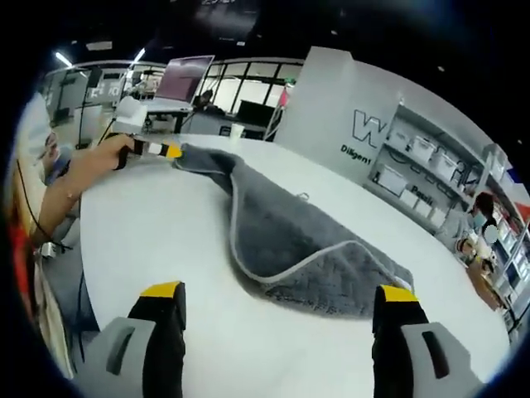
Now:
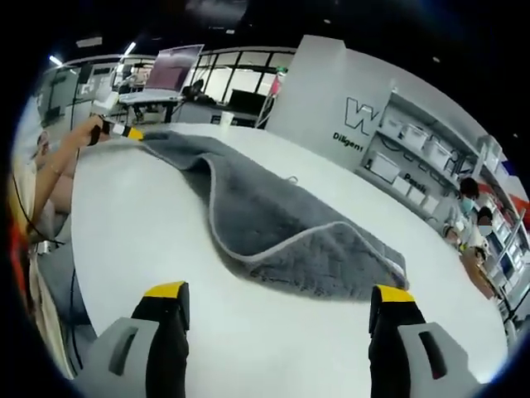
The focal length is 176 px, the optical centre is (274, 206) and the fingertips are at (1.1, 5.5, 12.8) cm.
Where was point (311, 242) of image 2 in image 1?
[325, 262]
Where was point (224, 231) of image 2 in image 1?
[243, 251]
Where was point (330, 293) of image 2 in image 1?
[342, 312]
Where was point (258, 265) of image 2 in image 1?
[274, 286]
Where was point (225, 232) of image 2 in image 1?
[244, 252]
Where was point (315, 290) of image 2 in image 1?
[328, 309]
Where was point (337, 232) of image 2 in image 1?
[349, 251]
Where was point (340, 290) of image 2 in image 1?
[352, 309]
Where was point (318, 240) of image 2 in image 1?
[331, 259]
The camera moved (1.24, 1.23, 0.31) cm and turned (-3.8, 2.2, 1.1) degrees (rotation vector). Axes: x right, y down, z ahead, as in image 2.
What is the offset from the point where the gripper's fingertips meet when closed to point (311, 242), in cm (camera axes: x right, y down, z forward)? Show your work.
In image 1: (325, 262)
Lens distortion: small
Corrected for the turn = (325, 262) rotated by (3.8, -2.2, -1.1) degrees = (318, 248)
Shift in x = 318 − 311 = 7 px, too small to triangulate
Depth ≈ 25.0 cm
Right of the camera ≈ 5.5 cm
Down from the camera ≈ 5.2 cm
From the fingertips = (right, down, depth) − fingertips = (5.5, 5.2, 25.0) − (1.1, 5.5, 12.8) = (4.4, -0.3, 12.2) cm
If I closed now, would that point be between the fingertips? no
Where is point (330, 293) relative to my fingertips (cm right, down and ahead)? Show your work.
In image 1: (342, 312)
Lens distortion: too large to triangulate
Depth ≈ 18.3 cm
Right of the camera ≈ 6.7 cm
Down from the camera ≈ 10.4 cm
From the fingertips = (right, down, depth) − fingertips = (6.7, 10.4, 18.3) − (1.1, 5.5, 12.8) = (5.6, 4.9, 5.5) cm
If I closed now, would that point be between the fingertips? no
